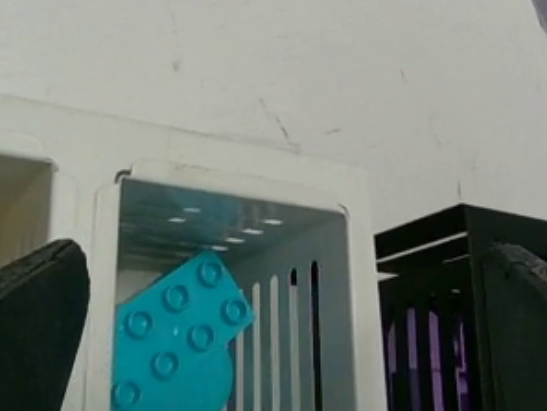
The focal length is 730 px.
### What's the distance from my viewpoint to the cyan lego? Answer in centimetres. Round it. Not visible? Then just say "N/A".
24 centimetres

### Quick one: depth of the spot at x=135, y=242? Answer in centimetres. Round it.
26 centimetres

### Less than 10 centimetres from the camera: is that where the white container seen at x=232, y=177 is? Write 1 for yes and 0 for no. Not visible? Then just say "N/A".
0

